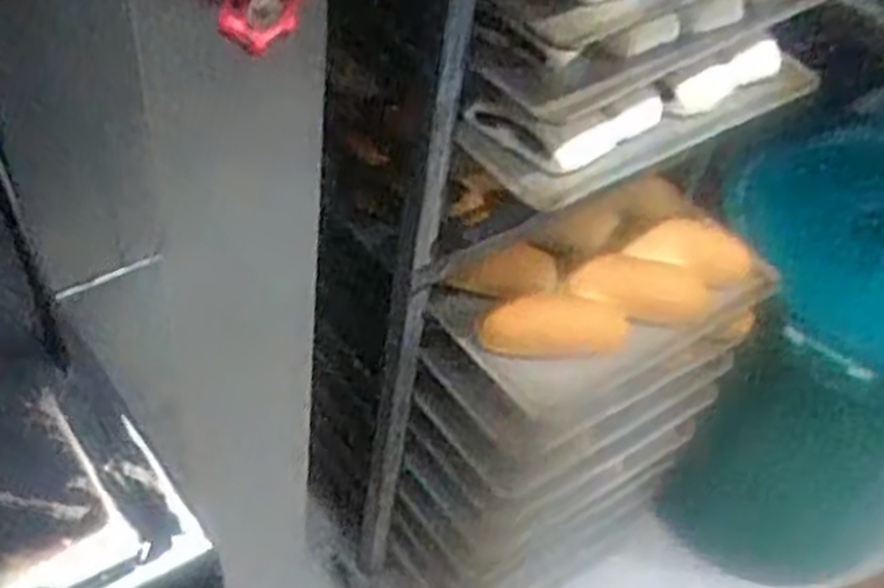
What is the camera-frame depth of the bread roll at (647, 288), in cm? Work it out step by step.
Opposite edges: (569, 274), (711, 303)
Real size across the view ~ 14.1 cm
Size in the image = sqrt((711 - 569)**2 + (303 - 274)**2) = 145 px
Focal length ~ 1000 px
Depth = focal length * real size / size in the image = 1000 * 14.1 / 145 = 97.2 cm
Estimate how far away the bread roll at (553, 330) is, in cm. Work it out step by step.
Opposite edges: (478, 326), (630, 325)
Real size across the view ~ 14.1 cm
Size in the image = sqrt((630 - 478)**2 + (326 - 325)**2) = 152 px
Depth = focal length * real size / size in the image = 1000 * 14.1 / 152 = 92.8 cm
